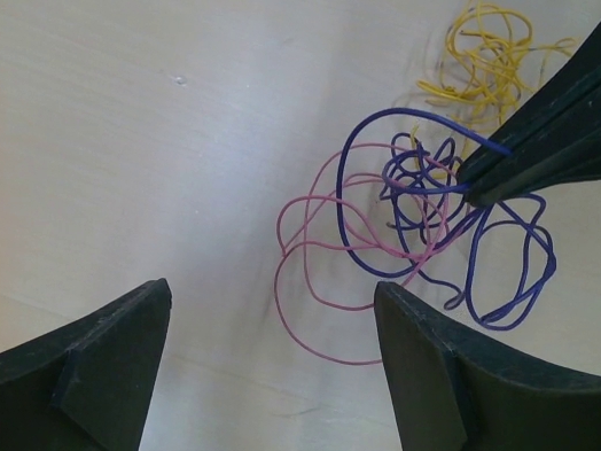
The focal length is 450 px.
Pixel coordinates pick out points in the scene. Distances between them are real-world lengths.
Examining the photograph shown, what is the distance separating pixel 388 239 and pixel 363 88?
0.089 m

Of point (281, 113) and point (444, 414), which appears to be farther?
point (281, 113)

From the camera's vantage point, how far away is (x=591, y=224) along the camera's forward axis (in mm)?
275

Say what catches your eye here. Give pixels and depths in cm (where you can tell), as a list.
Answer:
- table [91, 131]: 23.3 cm
- cables [414, 188]

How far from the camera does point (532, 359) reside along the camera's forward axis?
0.275 feet

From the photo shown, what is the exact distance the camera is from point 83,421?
8.8 centimetres

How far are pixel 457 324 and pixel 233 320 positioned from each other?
0.145m

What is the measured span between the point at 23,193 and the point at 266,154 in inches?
4.95

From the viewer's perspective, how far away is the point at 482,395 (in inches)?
2.78

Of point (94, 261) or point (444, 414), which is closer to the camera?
point (444, 414)

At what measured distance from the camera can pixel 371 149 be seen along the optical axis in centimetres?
25.8

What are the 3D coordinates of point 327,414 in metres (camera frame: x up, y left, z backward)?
(-0.098, -0.014, -0.228)

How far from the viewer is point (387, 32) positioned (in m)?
0.273

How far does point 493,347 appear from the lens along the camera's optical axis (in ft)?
0.295

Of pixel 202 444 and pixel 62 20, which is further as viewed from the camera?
pixel 62 20

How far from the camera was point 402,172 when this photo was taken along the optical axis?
25.2 centimetres

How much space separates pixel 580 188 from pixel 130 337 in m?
0.276

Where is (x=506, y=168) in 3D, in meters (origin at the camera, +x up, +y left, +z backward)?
(0.017, -0.060, -0.132)
